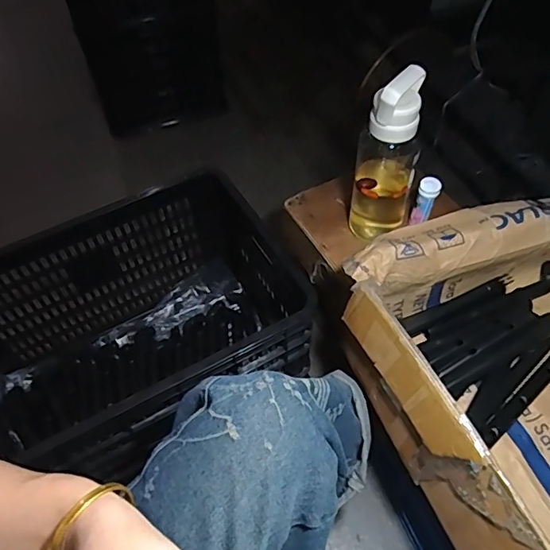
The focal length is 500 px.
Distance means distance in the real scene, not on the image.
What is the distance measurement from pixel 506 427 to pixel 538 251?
25.9 cm

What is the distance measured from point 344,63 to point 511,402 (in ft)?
3.559

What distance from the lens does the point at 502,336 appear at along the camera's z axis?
688 mm

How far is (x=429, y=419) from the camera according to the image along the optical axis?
1.879 feet

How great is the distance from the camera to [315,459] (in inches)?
17.69

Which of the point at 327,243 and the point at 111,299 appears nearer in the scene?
the point at 327,243

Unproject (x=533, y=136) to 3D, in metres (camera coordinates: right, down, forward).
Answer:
(0.547, -0.293, 1.057)

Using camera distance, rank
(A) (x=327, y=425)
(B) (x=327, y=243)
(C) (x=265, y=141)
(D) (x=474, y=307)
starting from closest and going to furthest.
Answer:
(A) (x=327, y=425) < (D) (x=474, y=307) < (B) (x=327, y=243) < (C) (x=265, y=141)

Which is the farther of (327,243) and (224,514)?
(327,243)

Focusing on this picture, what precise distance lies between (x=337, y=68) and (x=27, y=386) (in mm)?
1158

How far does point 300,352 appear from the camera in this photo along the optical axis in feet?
2.610

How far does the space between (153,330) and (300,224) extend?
380mm

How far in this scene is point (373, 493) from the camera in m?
0.843

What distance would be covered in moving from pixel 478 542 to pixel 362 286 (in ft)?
1.038

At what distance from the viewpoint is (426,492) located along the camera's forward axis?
2.034 ft

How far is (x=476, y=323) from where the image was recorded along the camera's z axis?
0.727 metres

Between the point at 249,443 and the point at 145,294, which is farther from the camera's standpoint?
the point at 145,294

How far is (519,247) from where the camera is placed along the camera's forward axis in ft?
2.306

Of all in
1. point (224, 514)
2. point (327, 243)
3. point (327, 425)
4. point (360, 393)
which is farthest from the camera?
point (327, 243)

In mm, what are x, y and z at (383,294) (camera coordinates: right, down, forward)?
(155, 28, 714)

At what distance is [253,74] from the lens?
4.633 ft

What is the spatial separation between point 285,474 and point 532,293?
540 millimetres

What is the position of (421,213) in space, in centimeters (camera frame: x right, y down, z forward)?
(23.4, -9.8, 79.7)
